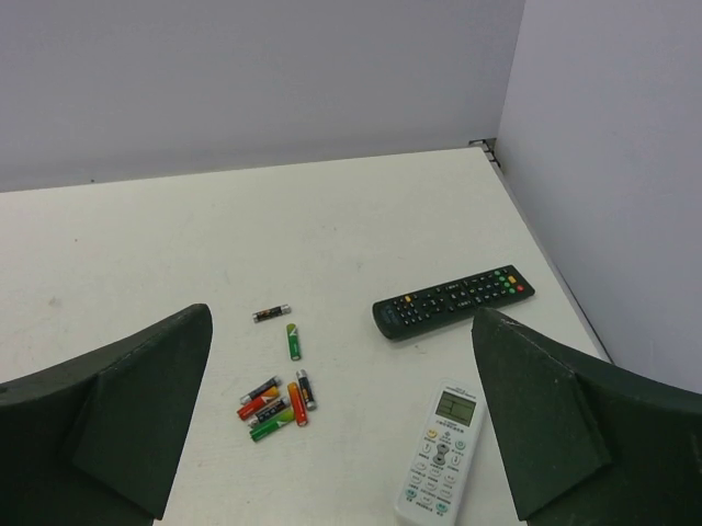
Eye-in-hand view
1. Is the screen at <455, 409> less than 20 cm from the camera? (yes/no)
no
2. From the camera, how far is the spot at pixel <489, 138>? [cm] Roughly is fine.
Its depth is about 76 cm.
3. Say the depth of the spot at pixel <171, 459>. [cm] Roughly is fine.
Depth: 12 cm.
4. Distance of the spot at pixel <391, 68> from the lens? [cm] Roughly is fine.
It's roughly 65 cm from the lens.
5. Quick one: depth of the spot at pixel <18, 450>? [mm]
It's about 62 mm away.
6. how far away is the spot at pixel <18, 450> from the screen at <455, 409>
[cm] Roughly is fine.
My estimate is 37 cm.
